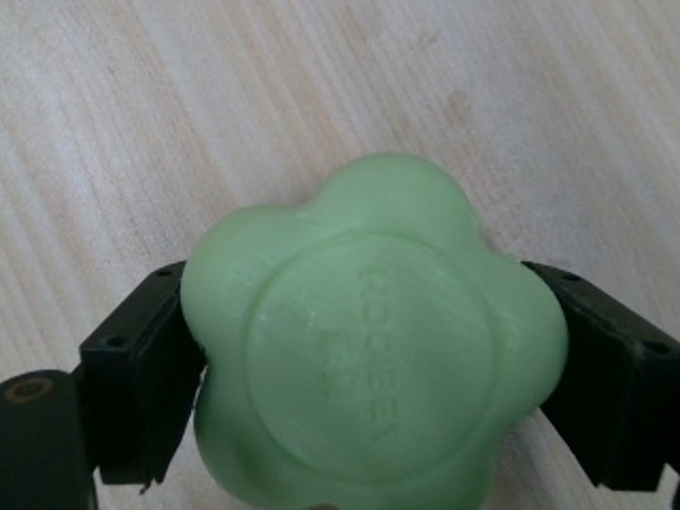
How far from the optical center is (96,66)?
104 millimetres

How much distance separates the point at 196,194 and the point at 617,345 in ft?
0.285

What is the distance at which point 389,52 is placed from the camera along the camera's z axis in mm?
107

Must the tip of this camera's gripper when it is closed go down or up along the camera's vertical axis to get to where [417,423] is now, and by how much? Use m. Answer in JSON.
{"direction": "down", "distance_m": 0.018}

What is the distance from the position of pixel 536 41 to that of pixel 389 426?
0.304 ft

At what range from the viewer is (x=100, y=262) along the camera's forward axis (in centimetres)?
10.5

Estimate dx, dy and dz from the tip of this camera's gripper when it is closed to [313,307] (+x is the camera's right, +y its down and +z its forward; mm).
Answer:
(-6, 1, -48)

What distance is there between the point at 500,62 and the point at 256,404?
0.301 ft

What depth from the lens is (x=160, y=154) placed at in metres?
0.105

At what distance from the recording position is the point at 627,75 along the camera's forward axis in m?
0.109

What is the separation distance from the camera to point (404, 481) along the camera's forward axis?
67mm

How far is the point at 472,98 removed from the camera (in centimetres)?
10.8

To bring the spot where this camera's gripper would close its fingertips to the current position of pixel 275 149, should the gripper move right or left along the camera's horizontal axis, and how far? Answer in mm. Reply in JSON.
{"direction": "left", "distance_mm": 17}

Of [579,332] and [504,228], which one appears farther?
[504,228]

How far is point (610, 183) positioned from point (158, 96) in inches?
4.20

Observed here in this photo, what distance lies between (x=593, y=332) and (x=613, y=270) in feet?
0.142

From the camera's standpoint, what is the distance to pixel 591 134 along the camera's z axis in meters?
0.109

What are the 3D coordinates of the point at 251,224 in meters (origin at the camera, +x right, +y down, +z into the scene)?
(-0.013, -0.005, 0.069)

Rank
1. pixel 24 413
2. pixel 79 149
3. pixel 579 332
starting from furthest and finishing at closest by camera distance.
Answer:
pixel 79 149, pixel 579 332, pixel 24 413

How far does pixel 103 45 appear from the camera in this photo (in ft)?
0.343

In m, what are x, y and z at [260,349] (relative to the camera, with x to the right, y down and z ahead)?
(-0.012, 0.014, 0.066)

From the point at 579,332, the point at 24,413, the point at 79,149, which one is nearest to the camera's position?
the point at 24,413

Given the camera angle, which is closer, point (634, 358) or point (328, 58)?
point (634, 358)

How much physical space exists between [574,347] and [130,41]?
0.369ft

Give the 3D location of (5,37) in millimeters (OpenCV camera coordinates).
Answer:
(-79, -51, 103)

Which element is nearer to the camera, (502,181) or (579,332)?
(579,332)

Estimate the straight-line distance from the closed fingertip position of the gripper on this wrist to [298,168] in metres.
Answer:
0.030
